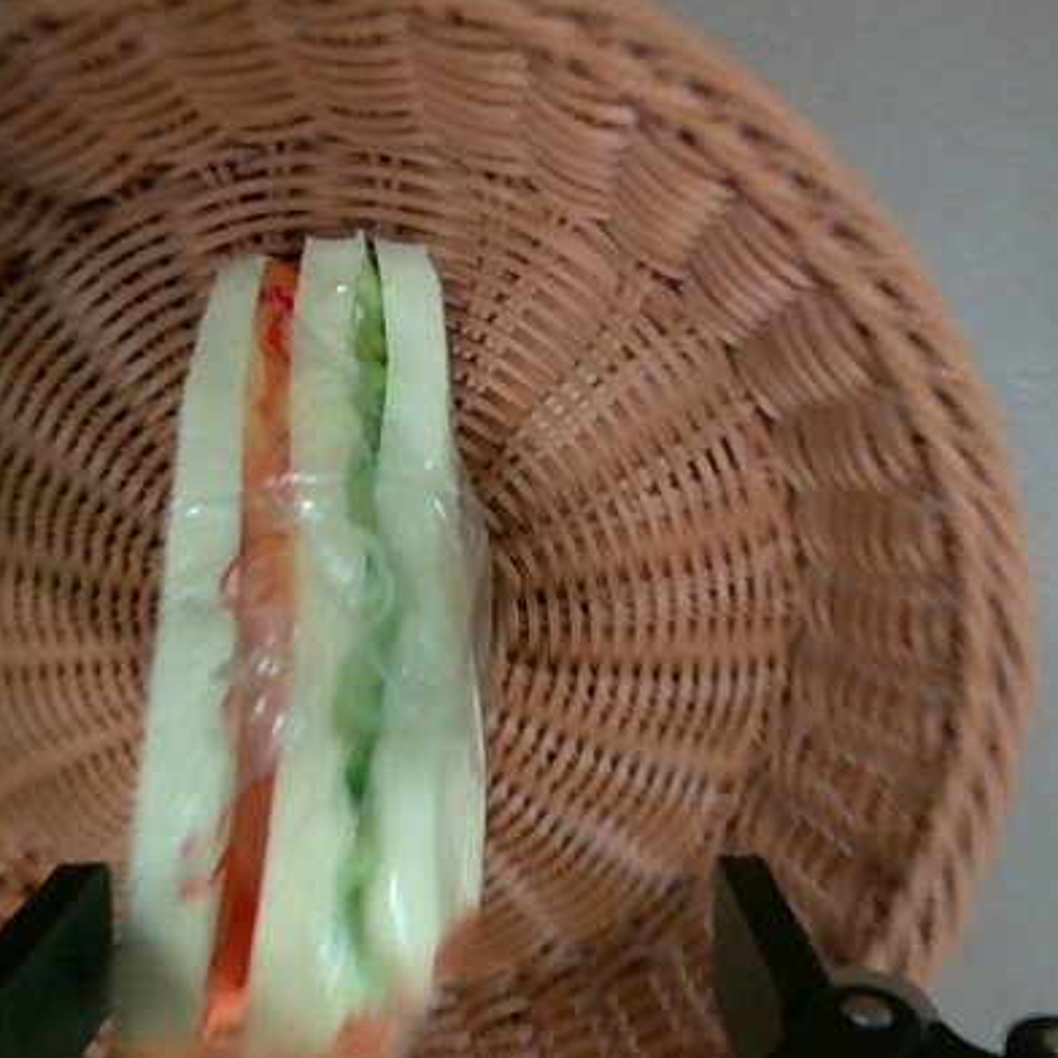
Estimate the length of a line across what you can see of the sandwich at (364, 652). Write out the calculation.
Actual size ≈ 5.2 cm
Opposite edges: (159, 627), (483, 667)
Size in pixels = √((483 − 159)² + (667 − 627)²) = 326 px
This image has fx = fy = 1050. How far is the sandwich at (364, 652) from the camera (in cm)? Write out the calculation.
Distance = focal length × actual size / size in pixels = 1050 × 5.2 / 326 = 16.7 cm
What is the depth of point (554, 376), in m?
0.234
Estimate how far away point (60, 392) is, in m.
0.241
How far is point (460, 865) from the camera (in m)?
0.163
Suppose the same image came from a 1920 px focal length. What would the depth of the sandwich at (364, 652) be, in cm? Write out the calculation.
Distance = focal length × actual size / size in pixels = 1920 × 5.2 / 326 = 30.6 cm
